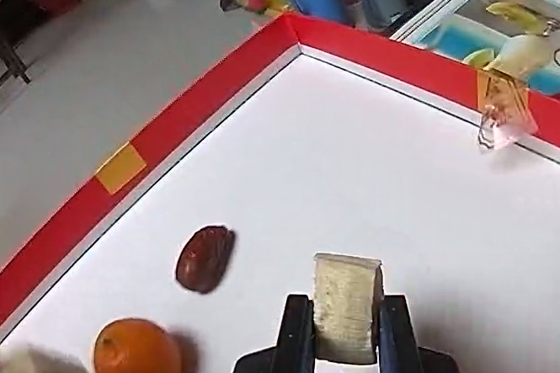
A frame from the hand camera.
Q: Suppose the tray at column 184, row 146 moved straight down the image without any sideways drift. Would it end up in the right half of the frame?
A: no
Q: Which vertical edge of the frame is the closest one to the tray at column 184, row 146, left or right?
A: left
